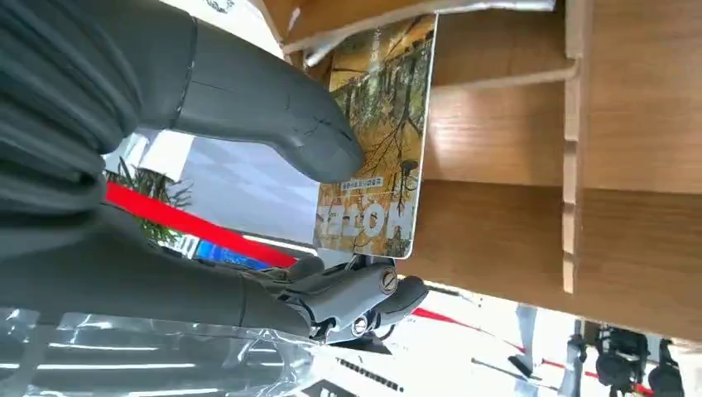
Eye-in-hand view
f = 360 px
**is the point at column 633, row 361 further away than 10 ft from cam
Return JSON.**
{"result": false}

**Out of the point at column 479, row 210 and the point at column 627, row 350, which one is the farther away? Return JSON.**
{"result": "point at column 627, row 350"}

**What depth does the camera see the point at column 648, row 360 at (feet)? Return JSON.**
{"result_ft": 4.9}

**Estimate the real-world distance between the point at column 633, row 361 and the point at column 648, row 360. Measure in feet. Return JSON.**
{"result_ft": 0.2}

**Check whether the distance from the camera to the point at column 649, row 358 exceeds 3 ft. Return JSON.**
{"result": true}

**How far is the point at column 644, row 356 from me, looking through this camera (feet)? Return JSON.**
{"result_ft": 5.0}

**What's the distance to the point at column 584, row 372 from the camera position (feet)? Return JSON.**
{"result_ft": 5.5}

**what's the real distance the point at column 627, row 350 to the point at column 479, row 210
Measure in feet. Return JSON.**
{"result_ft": 6.0}

